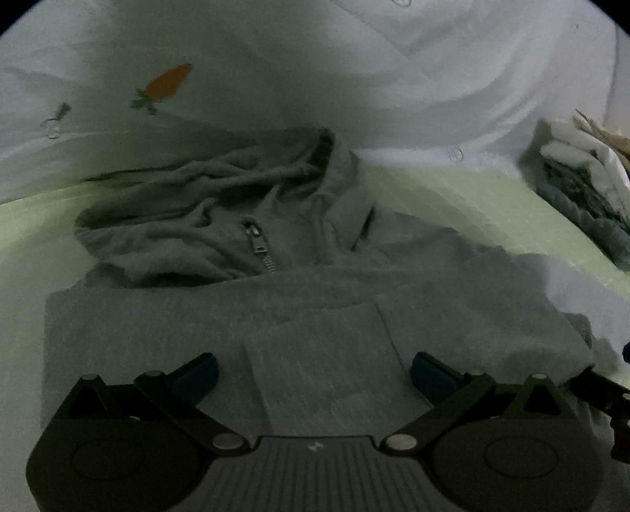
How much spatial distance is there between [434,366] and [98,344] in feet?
0.617

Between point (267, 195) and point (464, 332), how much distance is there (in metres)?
0.204

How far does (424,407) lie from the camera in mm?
127

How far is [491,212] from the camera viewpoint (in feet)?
1.035

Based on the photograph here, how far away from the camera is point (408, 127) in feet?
1.136

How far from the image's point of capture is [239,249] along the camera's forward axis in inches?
7.90

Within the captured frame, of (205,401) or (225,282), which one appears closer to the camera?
(205,401)

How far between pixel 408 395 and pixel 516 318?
0.102 meters

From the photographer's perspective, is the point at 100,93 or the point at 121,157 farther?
the point at 121,157

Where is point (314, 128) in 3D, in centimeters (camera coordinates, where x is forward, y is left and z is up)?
(30.9, -0.1, 18.0)

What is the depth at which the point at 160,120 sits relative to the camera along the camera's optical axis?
24.6 centimetres

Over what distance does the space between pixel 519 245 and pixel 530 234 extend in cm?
5.0

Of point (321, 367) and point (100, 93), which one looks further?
point (100, 93)

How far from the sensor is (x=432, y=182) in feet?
1.188

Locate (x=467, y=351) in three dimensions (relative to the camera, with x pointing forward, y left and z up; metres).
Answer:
(0.149, -0.090, -0.041)

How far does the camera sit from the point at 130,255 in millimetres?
177

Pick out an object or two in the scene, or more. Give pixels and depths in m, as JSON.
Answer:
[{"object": "grey zip hoodie", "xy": [299, 315], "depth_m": 0.165}]

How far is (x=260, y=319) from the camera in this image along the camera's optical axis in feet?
0.536
